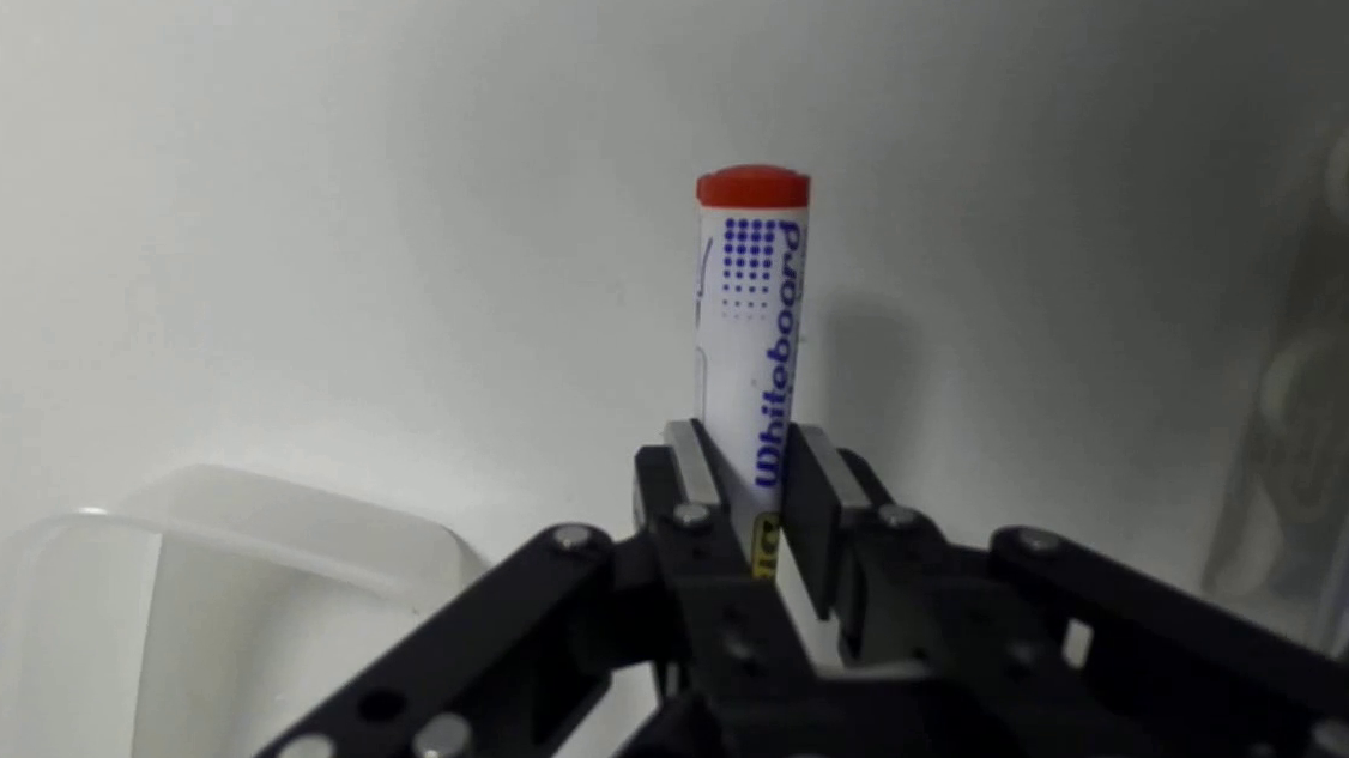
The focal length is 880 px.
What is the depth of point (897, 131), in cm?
20.9
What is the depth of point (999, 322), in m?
0.23
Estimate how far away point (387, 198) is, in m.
0.21
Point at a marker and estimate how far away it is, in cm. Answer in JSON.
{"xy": [750, 344], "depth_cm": 15.7}
